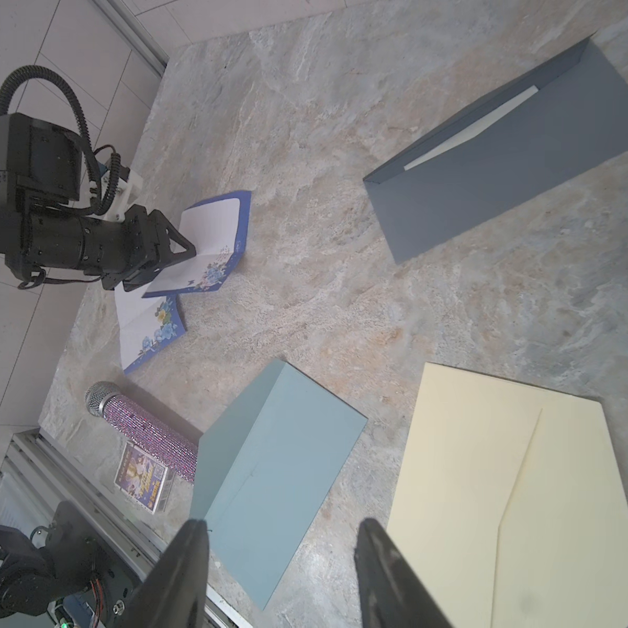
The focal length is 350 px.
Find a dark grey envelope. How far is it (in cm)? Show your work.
Location: (584, 119)
Endpoints: (480, 98), (530, 198)
Size in pixels = sqrt((530 - 480)^2 + (198 - 98)^2) = 112 px
True size ≈ 11.1 cm
Depth = focal length * true size / size in pixels = 350 * 11.1 / 112 = 34.7 cm
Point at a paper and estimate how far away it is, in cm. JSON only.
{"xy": [511, 533], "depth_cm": 28.2}
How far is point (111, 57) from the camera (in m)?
0.640
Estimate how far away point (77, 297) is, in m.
0.685
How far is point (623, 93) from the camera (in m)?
0.306
